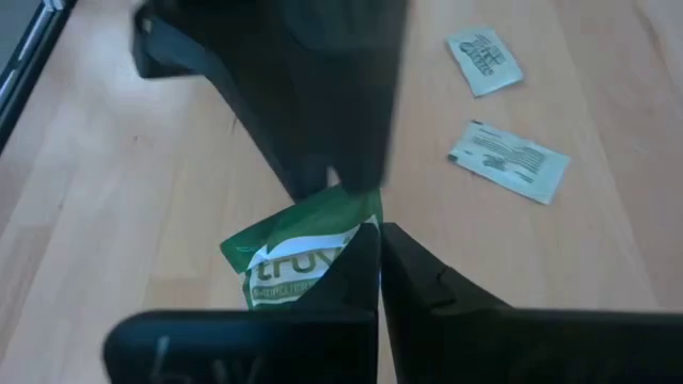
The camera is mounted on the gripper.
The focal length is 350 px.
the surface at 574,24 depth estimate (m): 0.239
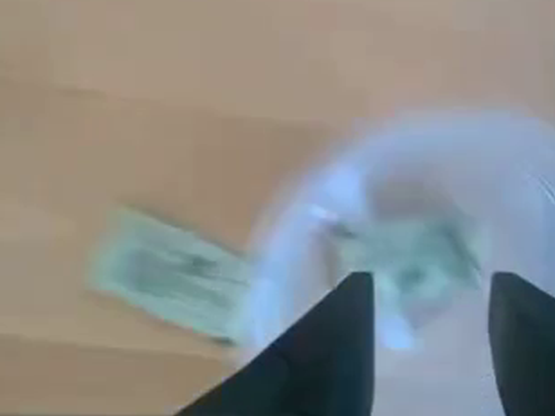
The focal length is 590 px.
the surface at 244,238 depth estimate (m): 0.232
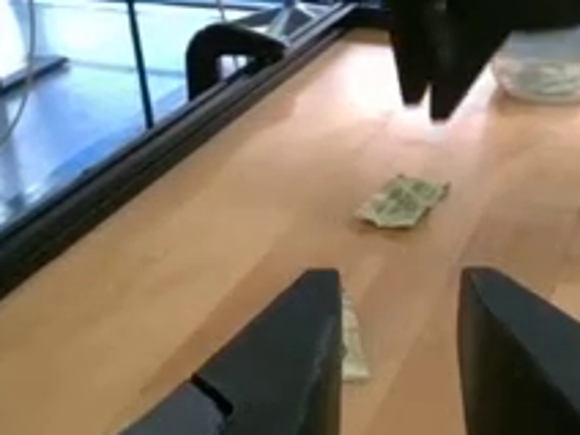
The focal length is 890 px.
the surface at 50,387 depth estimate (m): 0.371
